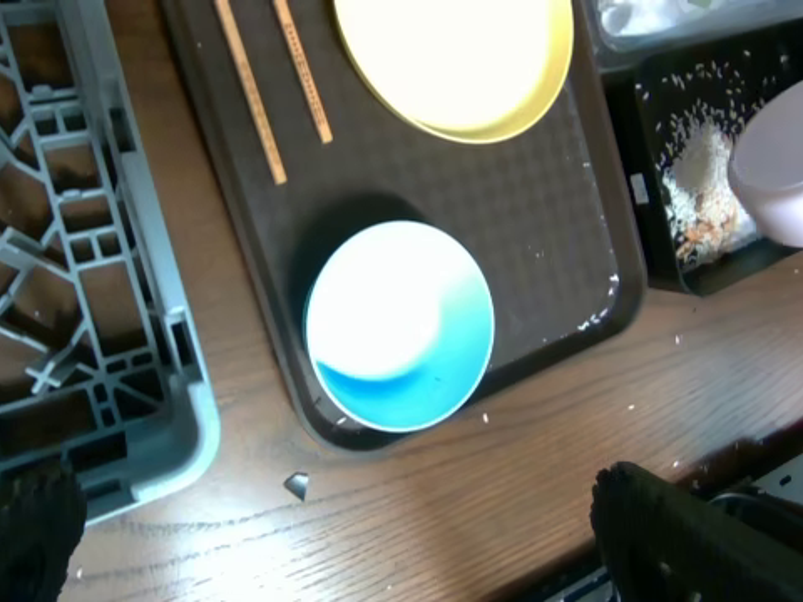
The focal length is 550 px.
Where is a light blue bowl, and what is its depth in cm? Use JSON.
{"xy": [400, 316], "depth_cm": 35.8}
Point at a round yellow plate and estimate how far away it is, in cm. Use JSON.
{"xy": [459, 59], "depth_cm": 37.8}
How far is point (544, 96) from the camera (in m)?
0.387
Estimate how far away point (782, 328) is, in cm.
51.2
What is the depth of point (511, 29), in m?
0.393
